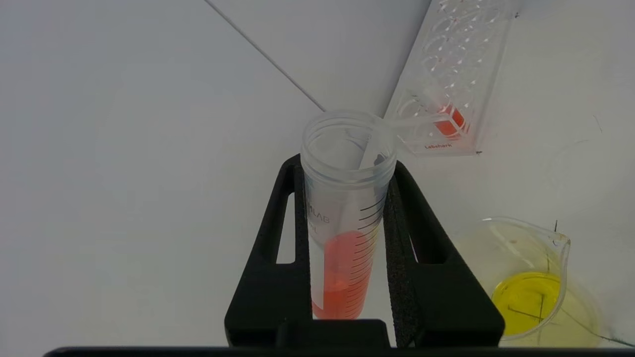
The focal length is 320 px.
How far into the scene is the tube near (344,233), counting from the camera (m)? A rough figure will do. Digits only.
0.12

Is pixel (156,78) in front of pixel (487,85), as seen from the camera?
yes

How far into the scene is pixel (540,38), counting from the camera (m)? A rough figure will do. Digits only.
0.41

